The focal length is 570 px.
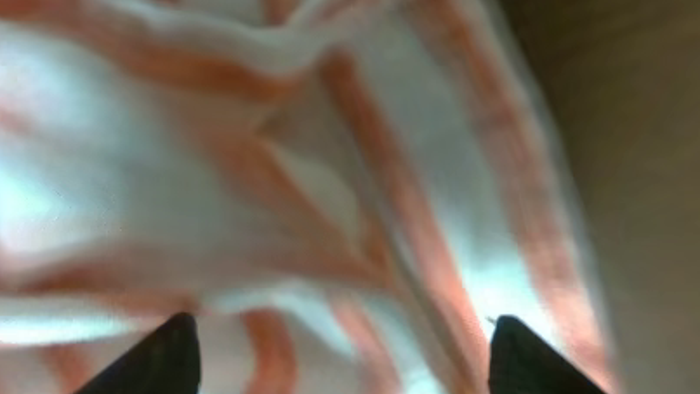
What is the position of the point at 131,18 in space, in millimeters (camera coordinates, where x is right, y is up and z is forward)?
(-43, 35, 107)

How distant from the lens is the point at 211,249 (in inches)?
4.65

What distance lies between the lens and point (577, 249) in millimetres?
114

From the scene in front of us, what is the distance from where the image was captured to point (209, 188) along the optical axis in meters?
0.115

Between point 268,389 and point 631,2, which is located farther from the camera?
point 268,389

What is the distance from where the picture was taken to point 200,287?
0.398ft

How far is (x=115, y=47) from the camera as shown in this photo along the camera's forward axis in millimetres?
109

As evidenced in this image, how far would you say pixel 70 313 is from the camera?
128 mm

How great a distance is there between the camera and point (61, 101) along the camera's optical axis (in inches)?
4.40

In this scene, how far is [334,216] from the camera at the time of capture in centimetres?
11.5

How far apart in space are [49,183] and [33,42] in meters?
0.029

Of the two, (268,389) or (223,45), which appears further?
(268,389)

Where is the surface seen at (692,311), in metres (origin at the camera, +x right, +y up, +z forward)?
(0.070, -0.023, 0.117)

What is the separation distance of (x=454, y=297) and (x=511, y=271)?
13 mm

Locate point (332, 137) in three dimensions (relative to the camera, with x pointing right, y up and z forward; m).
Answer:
(-0.003, 0.012, 0.111)

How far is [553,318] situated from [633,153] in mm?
37

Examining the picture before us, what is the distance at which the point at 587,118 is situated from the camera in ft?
0.348

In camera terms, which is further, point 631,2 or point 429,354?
point 429,354

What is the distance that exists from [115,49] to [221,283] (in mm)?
52

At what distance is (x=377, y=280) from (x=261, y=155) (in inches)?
1.38

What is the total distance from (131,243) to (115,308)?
17mm
